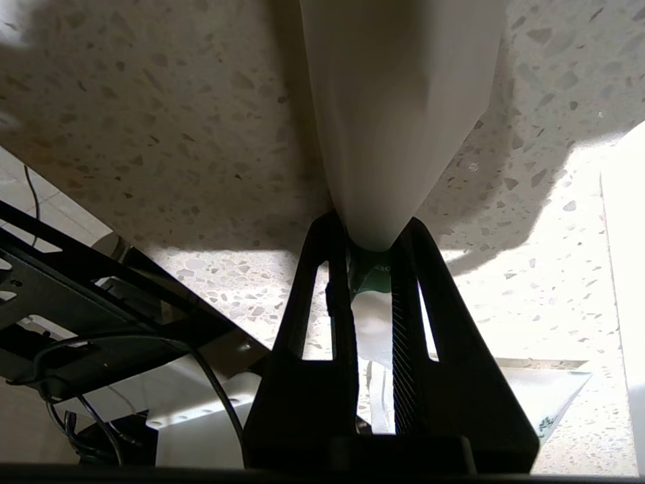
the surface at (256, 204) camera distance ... 4.8 in
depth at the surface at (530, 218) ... 4.9 in
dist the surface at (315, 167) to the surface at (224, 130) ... 0.9 in
